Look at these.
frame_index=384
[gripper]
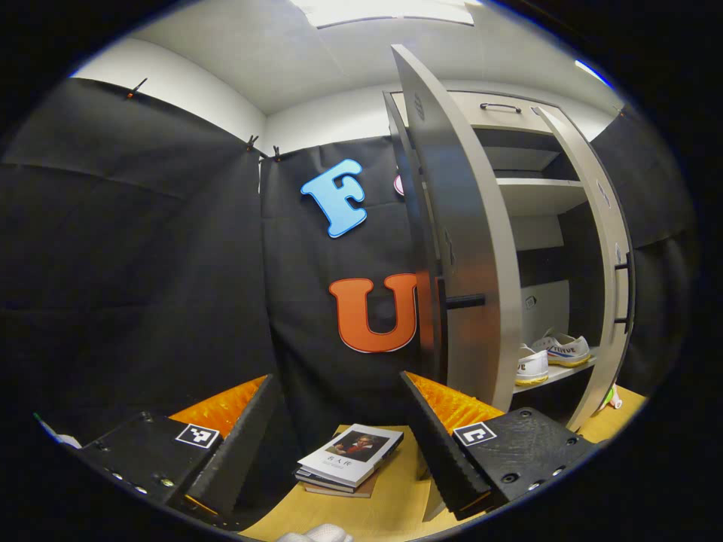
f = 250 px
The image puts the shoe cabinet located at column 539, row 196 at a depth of 406 mm.
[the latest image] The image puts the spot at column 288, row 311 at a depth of 922 mm.
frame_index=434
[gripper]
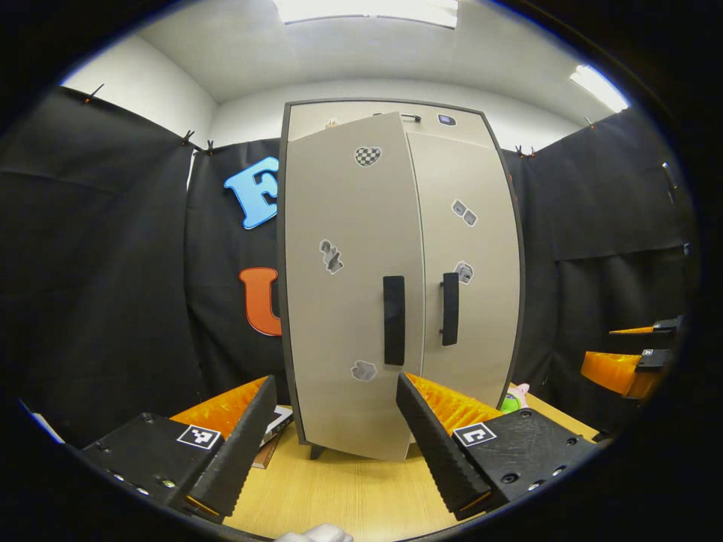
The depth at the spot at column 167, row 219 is 720 mm.
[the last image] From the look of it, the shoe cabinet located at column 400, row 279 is 354 mm from the camera.
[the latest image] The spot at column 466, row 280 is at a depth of 408 mm.
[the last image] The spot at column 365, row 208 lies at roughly 372 mm from the camera.
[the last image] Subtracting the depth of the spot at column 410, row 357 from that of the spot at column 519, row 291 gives 81 mm.
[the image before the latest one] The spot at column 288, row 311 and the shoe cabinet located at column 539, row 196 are 944 mm apart.
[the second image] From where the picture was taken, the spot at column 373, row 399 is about 375 mm away.
